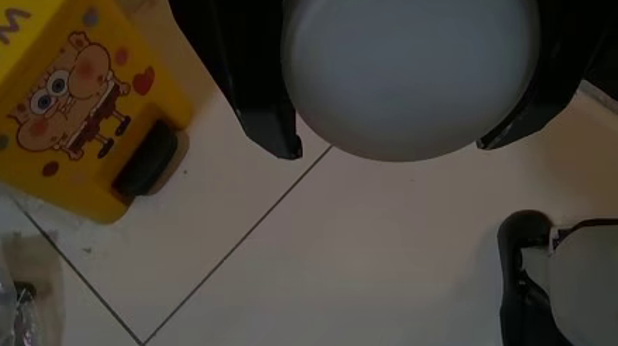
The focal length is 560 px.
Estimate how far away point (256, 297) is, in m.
0.63
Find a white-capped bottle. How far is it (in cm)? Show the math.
Pixel: (410, 33)
Edge pixels: (283, 20), (538, 20)
Span in pixels = 538 - 283 = 255 px
Actual span: about 3.4 cm
Depth = focal length * actual span / span in pixels = 560 * 3.4 / 255 = 7.5 cm
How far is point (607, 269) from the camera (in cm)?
30.4
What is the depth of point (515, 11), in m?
0.07
